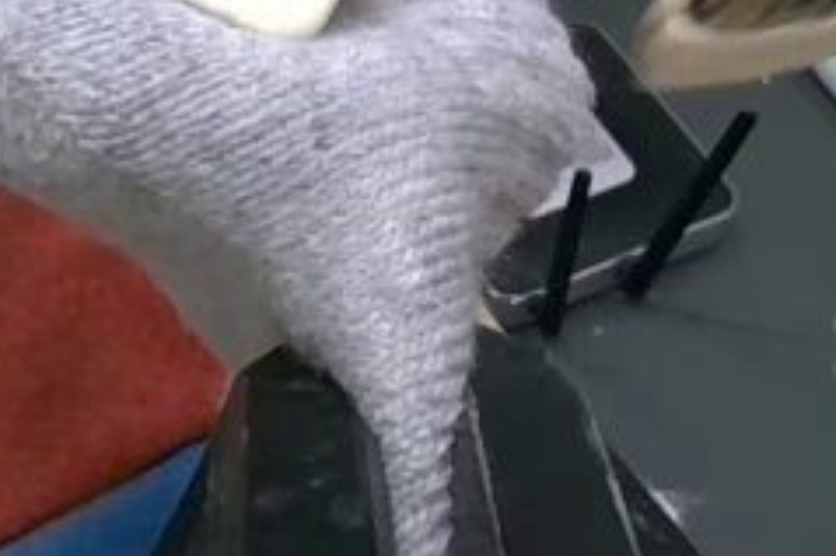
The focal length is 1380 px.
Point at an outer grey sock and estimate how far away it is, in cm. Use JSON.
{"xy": [316, 190], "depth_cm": 8.8}
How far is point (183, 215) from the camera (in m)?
0.091
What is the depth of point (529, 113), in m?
0.099
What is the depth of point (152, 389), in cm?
30.8
